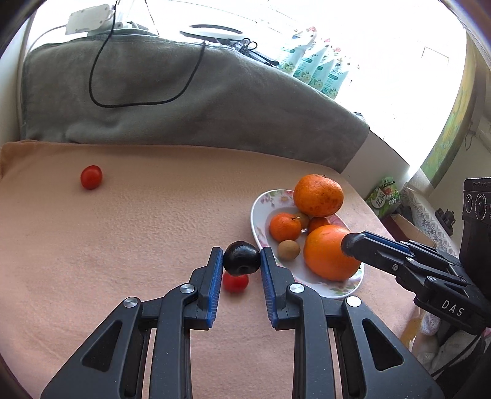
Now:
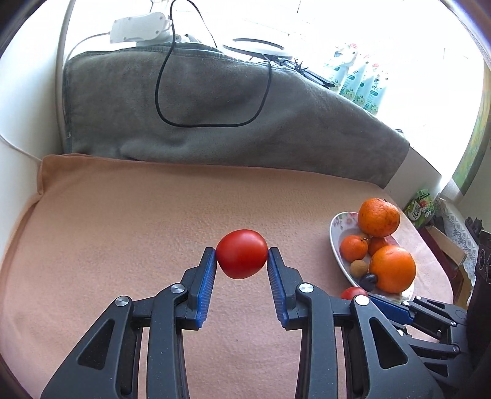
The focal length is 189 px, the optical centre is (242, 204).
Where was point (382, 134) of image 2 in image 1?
[335, 115]
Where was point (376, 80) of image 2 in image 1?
[338, 65]
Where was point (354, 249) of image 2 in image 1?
[282, 228]
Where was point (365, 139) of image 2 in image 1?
[314, 118]
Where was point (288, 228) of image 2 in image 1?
[210, 204]
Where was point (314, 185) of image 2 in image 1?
[253, 164]
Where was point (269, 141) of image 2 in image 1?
[198, 117]
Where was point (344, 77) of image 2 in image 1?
[299, 59]
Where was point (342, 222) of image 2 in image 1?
[274, 200]
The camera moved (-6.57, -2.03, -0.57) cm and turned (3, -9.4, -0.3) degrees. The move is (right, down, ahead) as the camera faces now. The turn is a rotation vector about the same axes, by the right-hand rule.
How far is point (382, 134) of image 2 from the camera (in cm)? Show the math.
In image 1: (335, 115)
Lens distortion: too large to triangulate
Depth by eye ≈ 34.4 cm
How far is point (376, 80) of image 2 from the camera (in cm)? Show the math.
In image 1: (338, 65)
Lens distortion: too large to triangulate
Depth by eye ≈ 41.9 cm
